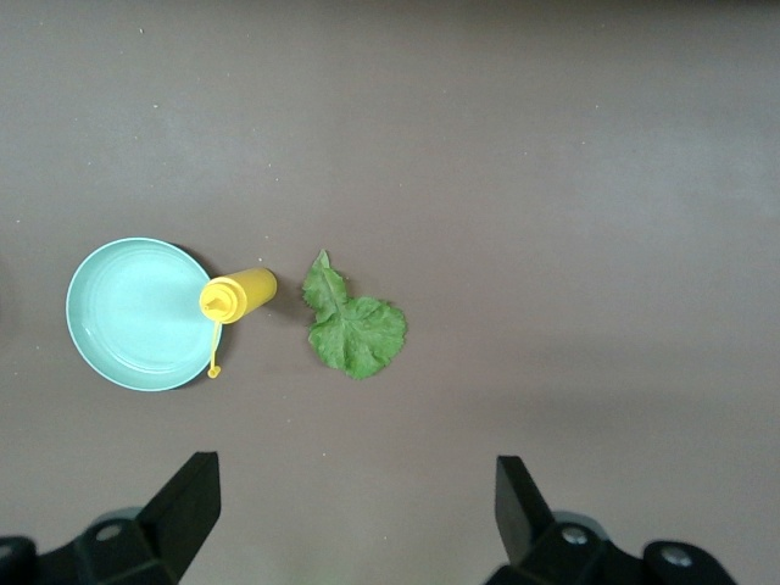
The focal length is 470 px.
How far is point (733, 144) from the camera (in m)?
0.581
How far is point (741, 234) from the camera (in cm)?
59.6
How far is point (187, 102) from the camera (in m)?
0.579
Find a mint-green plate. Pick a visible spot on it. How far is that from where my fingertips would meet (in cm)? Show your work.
Where the fingertips would meet: pixel (362, 466), depth: about 16.4 cm
Mint-green plate: pixel (139, 328), depth: about 61.5 cm
Forward = object depth - fingertip depth = 61.5 - 16.4 = 45.1 cm
Right of the fingertips: about -32.2 cm
Down from the fingertips: about -1.5 cm
Straight-line distance = sqrt(forward^2 + right^2 + down^2) = sqrt(45.1^2 + (-32.2)^2 + (-1.5)^2) = 55.4 cm
